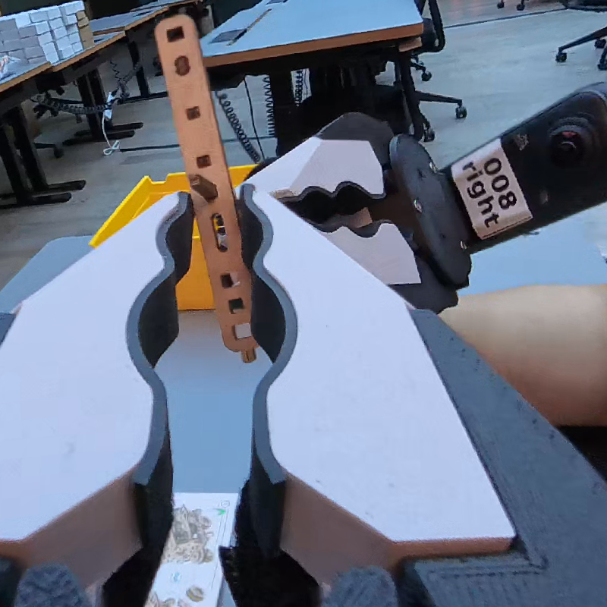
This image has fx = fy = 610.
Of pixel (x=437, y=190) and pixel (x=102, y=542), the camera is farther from pixel (x=437, y=190).
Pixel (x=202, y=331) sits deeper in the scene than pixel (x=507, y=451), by 596mm.
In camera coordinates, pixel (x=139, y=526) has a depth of 74mm.
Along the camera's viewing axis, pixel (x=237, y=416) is 554mm out.
